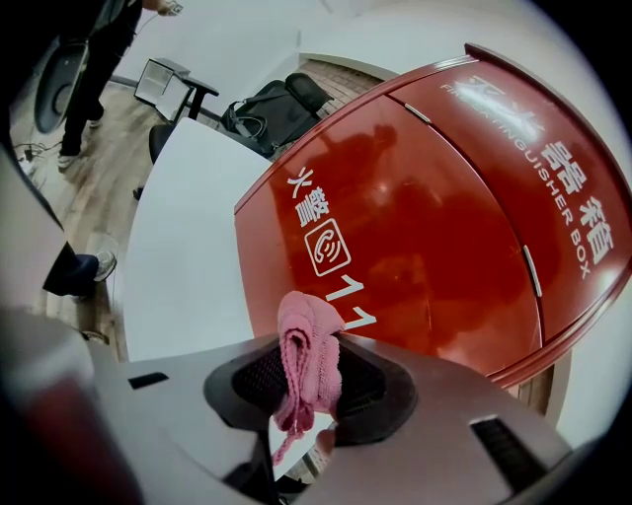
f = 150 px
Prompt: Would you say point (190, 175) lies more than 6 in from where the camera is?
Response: Yes.

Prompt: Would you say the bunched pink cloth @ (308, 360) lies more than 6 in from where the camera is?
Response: No.

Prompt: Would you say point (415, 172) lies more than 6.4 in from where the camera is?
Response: No.

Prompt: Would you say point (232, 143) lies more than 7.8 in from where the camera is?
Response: Yes.

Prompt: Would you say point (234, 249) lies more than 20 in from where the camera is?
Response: No.

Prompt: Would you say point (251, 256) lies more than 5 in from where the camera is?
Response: Yes.

